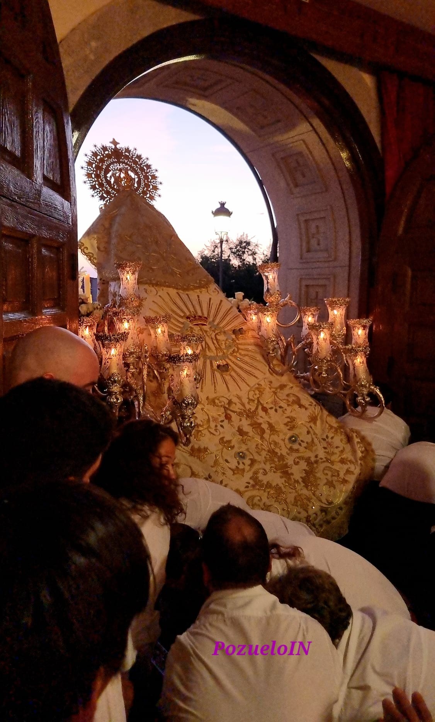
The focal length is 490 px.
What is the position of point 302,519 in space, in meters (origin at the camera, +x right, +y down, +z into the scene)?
(0.49, 0.92, 2.83)

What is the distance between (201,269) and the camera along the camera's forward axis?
141 inches

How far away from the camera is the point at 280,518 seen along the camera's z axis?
2488mm

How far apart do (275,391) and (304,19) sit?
9.91ft

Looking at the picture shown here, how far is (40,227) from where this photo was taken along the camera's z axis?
6.39ft

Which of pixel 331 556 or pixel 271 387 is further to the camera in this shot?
pixel 271 387

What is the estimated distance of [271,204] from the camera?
575cm

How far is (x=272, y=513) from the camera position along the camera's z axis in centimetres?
251

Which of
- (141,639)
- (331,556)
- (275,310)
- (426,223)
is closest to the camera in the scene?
(141,639)

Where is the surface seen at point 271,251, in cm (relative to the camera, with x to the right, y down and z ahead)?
(66, -135, 598)

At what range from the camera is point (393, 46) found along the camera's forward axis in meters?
4.48

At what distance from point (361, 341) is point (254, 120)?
3257 mm

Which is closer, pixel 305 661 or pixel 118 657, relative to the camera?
pixel 118 657

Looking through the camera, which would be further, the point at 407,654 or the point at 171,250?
the point at 171,250

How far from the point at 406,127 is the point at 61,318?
13.7 ft

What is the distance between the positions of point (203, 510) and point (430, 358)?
3.09m

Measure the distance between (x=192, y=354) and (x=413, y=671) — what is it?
140 centimetres

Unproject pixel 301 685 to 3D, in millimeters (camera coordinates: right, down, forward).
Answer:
(211, 810, 1216)

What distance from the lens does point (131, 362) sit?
2.41 metres

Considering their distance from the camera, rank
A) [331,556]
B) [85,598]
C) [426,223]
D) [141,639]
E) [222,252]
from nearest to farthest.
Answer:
[85,598]
[141,639]
[331,556]
[426,223]
[222,252]

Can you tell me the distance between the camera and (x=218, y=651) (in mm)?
1277

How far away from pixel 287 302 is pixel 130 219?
122 centimetres

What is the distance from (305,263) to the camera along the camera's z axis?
18.2 ft
